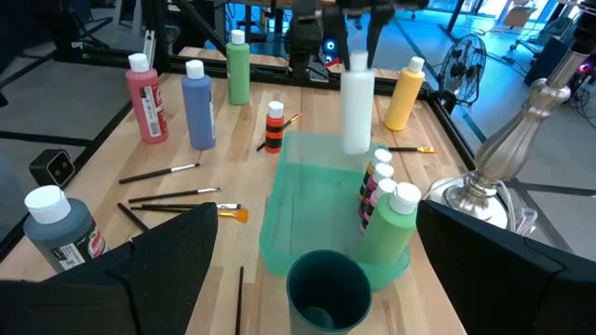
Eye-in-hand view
Query: Is this statement false or true: the dark green cup is not to the right of the white cap located at (47, 201)?
Result: False
Query: To put the white cap located at (47, 201) dead centre, is aiming the camera a bit more to the left the correct fix?
Result: Yes
Query: In a coordinate system for this image where y increases upward, would the white cap located at (47, 201) get a lower y value than the white bottle located at (358, 77)?
Result: Yes
Query: Using a depth slice that isolates whichever of the white bottle located at (358, 77) and the white cap located at (47, 201) is nearer, would the slice contain the white cap located at (47, 201)?
Result: Yes
